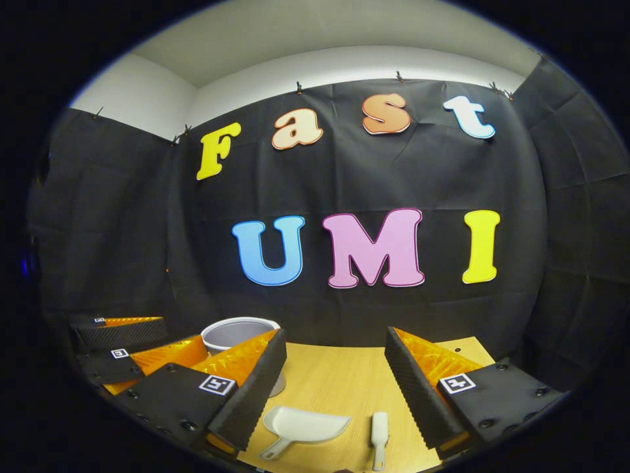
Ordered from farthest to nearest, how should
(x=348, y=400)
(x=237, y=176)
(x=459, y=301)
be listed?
1. (x=237, y=176)
2. (x=459, y=301)
3. (x=348, y=400)

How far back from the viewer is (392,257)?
19.45 inches

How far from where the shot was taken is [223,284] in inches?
26.90

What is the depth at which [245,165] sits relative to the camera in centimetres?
61.3

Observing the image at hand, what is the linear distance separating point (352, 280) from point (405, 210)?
0.248m

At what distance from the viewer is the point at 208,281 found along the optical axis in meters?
0.674

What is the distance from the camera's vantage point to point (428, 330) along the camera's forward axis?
1.562 ft

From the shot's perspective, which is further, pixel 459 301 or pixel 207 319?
pixel 207 319

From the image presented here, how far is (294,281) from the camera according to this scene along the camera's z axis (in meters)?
0.599

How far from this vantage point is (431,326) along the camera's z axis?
47.3 centimetres

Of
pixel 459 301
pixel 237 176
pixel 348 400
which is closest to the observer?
pixel 348 400

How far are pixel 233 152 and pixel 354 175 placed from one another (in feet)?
1.416

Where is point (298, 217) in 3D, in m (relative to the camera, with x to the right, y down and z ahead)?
(-0.044, -0.058, 0.572)

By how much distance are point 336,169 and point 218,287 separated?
59.3cm

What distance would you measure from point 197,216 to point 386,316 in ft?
2.390

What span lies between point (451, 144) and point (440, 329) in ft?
1.937

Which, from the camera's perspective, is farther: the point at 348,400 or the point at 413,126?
the point at 413,126

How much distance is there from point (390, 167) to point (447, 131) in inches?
8.74

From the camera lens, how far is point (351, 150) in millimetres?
503

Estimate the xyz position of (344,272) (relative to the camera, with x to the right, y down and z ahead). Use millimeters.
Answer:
(76, 107, 541)

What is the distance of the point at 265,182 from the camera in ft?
1.940

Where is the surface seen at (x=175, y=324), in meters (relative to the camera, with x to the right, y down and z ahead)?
(-0.560, 0.380, 0.620)
